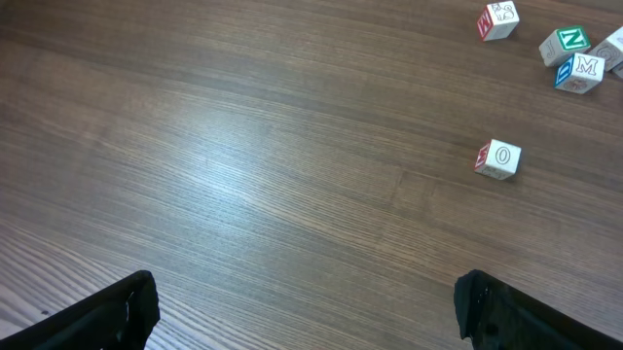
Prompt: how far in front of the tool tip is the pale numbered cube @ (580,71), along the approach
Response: 29.9 cm

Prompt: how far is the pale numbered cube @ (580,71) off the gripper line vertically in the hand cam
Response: up: 2.3 cm

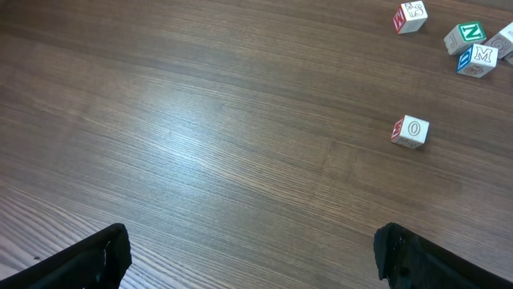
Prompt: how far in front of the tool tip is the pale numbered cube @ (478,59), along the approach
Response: 29.9 cm

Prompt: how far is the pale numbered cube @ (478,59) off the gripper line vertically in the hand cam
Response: up: 2.3 cm

